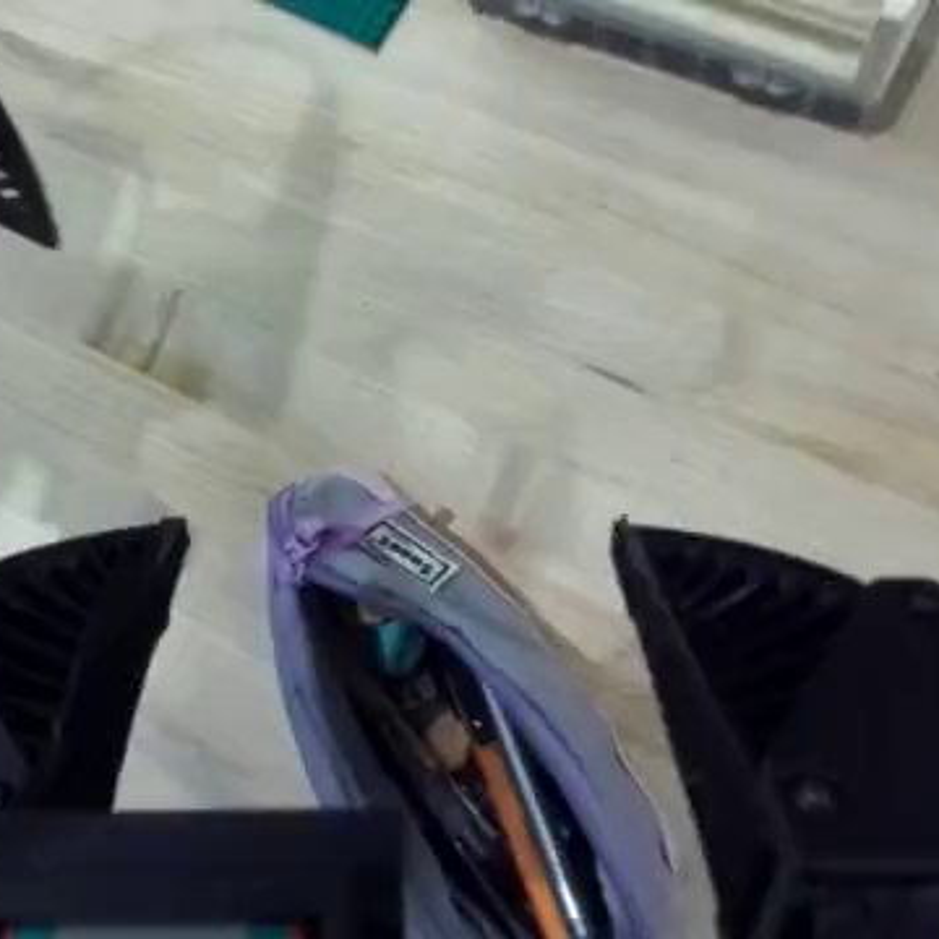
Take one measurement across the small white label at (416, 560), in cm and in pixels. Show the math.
Actual span ≈ 3.5 cm
Edges: (370, 532), (446, 578)
Span in the image = √((446 − 370)² + (578 − 532)²) = 89 px
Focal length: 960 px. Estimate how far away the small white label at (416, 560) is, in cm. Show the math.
Distance from the camera = focal length × actual span / span in the image = 960 × 3.5 / 89 = 37.8 cm
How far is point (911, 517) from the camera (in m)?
0.376
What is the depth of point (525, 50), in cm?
45.5
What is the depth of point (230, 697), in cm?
43.5
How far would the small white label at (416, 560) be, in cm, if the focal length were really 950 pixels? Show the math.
Distance from the camera = focal length × actual span / span in the image = 950 × 3.5 / 89 = 37.4 cm
